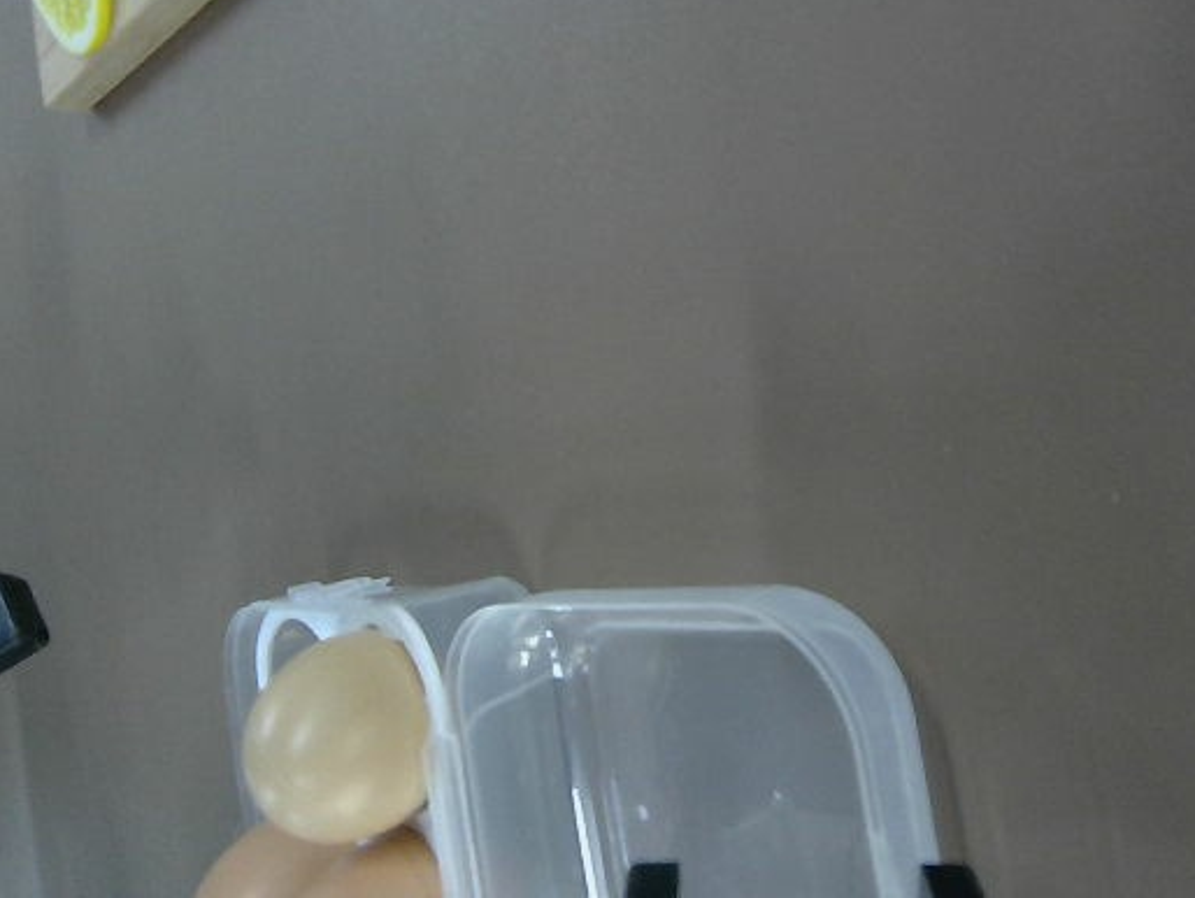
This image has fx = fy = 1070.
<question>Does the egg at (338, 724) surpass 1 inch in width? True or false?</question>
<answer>True.</answer>
